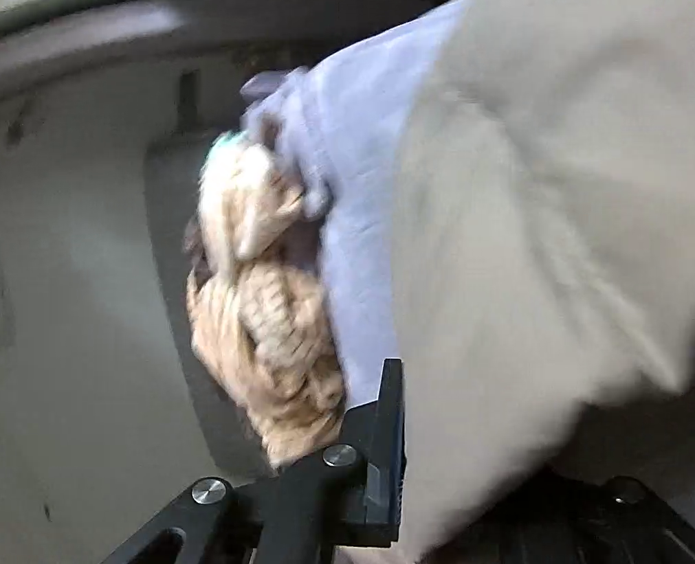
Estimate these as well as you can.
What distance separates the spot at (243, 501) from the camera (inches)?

The depth is 2.9 in.

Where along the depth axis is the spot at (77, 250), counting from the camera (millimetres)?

The depth is 1513 mm.

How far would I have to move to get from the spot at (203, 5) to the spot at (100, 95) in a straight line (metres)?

Just about 0.755 m.

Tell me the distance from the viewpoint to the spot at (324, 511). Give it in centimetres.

Roughly 6.9 cm.

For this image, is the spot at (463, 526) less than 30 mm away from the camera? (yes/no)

No.

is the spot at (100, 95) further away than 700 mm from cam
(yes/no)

Yes.

